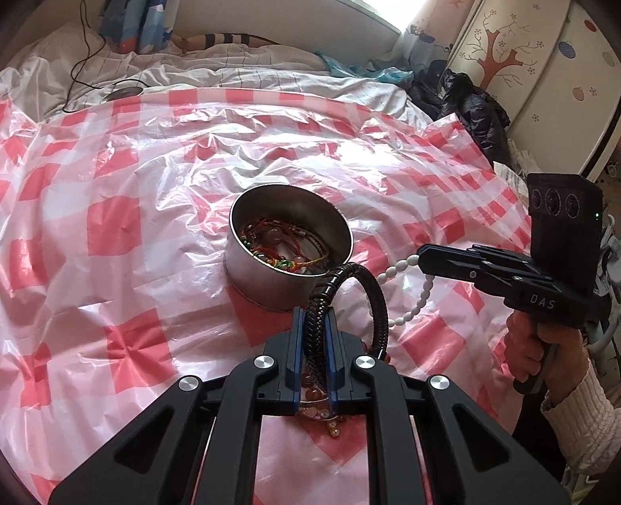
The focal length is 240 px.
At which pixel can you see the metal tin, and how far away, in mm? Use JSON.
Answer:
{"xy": [288, 248], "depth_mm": 212}

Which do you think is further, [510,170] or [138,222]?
[510,170]

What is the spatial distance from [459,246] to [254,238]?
0.33 meters

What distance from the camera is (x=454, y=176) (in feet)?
1.79

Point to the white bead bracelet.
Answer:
(407, 296)

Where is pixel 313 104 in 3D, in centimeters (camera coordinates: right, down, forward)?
(0.7, -33.0, 47.5)

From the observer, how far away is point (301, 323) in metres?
0.10

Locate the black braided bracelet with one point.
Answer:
(345, 300)

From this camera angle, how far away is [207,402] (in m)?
0.06

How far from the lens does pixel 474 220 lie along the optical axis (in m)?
0.38

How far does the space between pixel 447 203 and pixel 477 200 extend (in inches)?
9.42

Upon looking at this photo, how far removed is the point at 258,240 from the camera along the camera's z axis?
201 millimetres

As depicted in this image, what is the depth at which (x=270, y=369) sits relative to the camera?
0.07 meters

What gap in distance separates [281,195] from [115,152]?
21.8 cm

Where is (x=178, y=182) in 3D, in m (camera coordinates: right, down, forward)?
(-0.135, -0.071, 0.216)

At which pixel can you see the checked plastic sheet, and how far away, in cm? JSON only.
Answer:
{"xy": [113, 233], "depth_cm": 15.4}

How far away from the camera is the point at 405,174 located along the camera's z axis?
380mm

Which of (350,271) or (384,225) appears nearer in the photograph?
(350,271)

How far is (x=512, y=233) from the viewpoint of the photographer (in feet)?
1.52

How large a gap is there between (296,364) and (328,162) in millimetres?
339

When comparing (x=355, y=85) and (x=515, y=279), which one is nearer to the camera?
(x=515, y=279)
